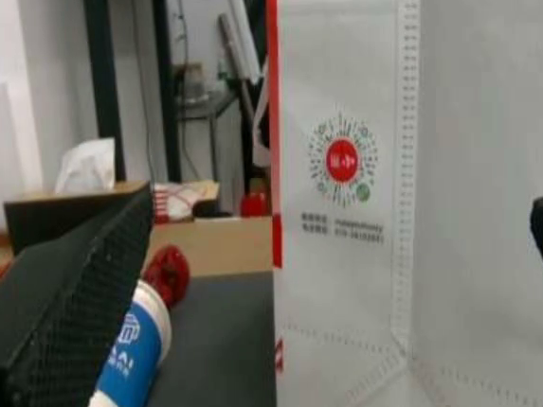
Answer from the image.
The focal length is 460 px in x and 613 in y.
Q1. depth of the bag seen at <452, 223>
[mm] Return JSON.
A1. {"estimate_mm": 246}

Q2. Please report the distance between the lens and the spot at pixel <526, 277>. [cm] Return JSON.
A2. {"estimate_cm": 22.1}

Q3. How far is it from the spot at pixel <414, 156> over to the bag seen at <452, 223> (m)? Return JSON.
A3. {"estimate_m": 0.035}

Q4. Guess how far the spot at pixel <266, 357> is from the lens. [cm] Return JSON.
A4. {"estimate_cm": 48.8}

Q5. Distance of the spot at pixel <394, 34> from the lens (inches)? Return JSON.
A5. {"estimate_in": 9.9}

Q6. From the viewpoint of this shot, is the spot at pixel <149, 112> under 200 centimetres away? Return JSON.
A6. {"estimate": true}

